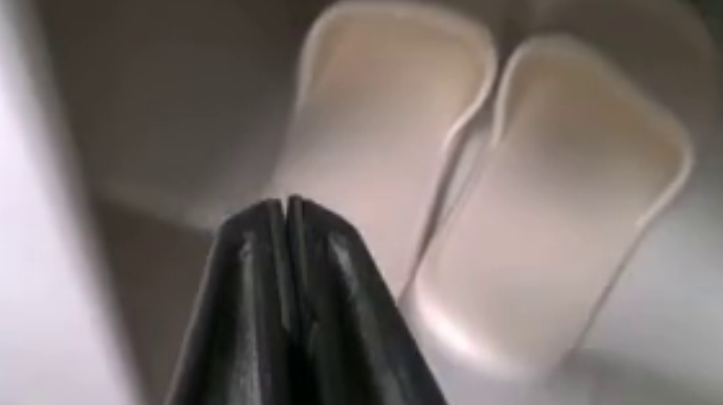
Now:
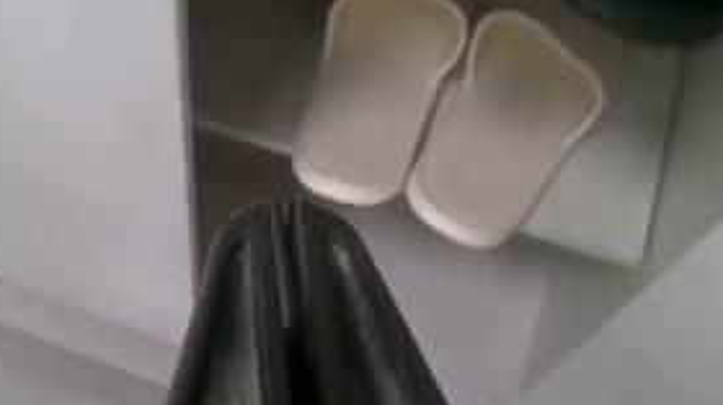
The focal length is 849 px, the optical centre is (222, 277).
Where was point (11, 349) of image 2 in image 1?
out of view
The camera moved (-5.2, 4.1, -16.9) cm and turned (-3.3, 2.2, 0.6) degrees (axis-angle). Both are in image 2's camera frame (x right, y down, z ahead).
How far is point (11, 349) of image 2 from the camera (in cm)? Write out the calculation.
Same point in image 1: out of view, so can't triangulate
Estimated depth ≈ 95.0 cm
